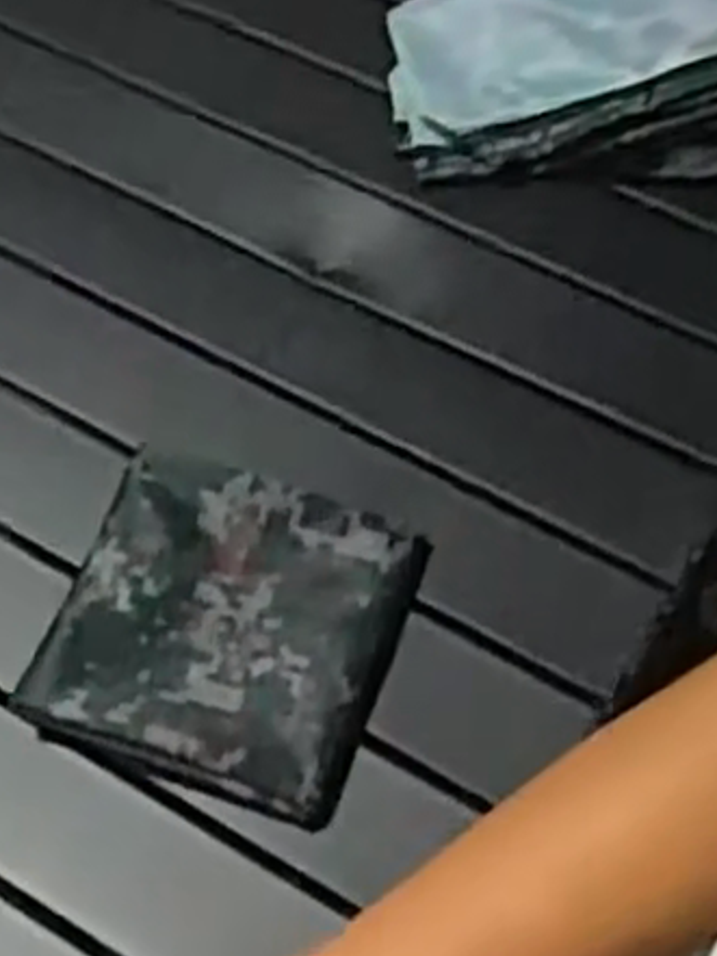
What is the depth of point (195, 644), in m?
0.596
